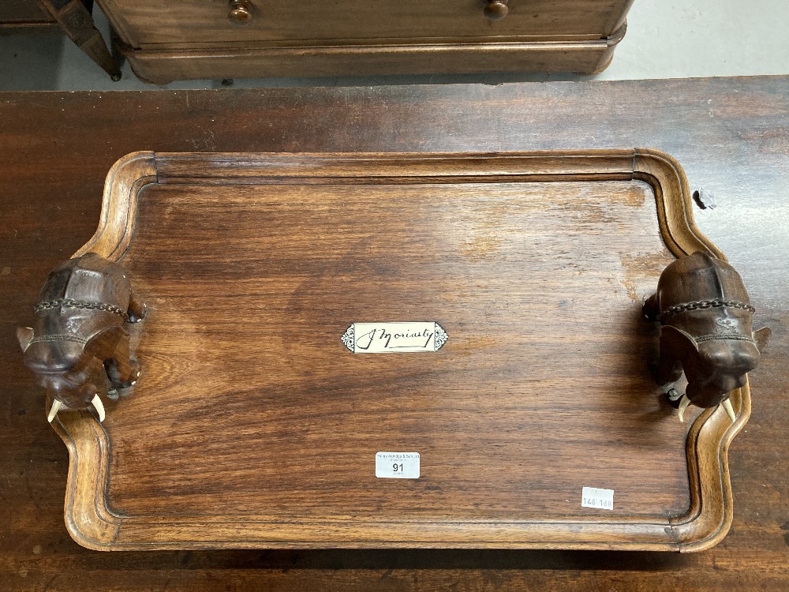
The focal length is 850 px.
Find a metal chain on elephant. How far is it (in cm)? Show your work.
Pixel: (705, 305)
Edges: (660, 312), (754, 306)
Span in pixels = √((754 - 660)² + (312 - 306)²) = 94 px
Real span ≈ 7.3 cm
Depth = focal length × real span / span in pixels = 850 × 7.3 / 94 = 66.0 cm
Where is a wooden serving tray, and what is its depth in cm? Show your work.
Pixel: (455, 406)
Edges: (62, 415), (744, 387)
Span in pixels = √((744 - 62)² + (415 - 387)²) = 683 px
Real span ≈ 59.4 cm
Depth = focal length × real span / span in pixels = 850 × 59.4 / 683 = 73.9 cm
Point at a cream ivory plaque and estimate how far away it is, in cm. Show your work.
Pixel: (394, 337)
Edges: (342, 339), (448, 336)
Span in pixels = √((448 - 342)² + (339 - 336)²) = 106 px
Real span ≈ 9.3 cm
Depth = focal length × real span / span in pixels = 850 × 9.3 / 106 = 74.6 cm
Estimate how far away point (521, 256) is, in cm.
76.2
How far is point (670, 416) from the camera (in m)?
0.724
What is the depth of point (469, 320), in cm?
74.7
